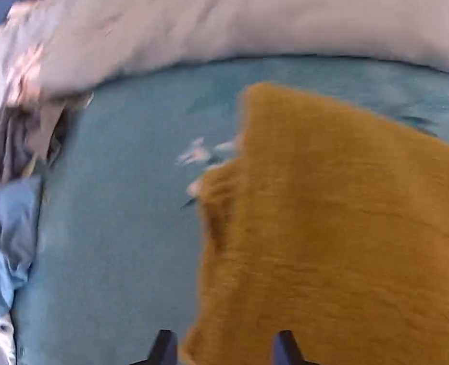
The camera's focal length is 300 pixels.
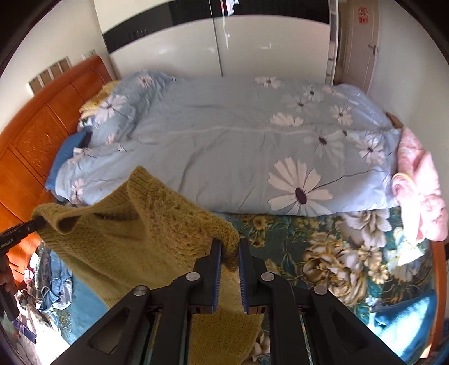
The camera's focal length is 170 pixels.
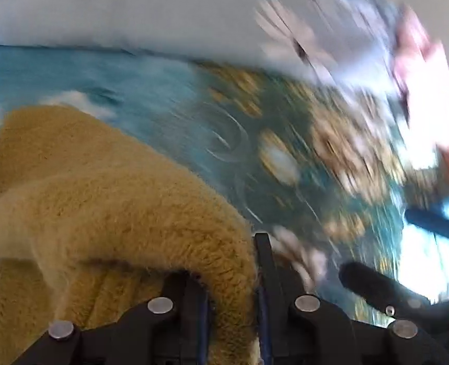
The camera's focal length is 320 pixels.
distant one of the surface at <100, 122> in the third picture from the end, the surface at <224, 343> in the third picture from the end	surface at <100, 122> in the third picture from the end
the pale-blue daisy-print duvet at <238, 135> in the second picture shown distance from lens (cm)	57.1
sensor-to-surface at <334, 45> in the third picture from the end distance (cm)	26.5
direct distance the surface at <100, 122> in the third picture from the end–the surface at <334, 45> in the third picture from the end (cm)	28.0
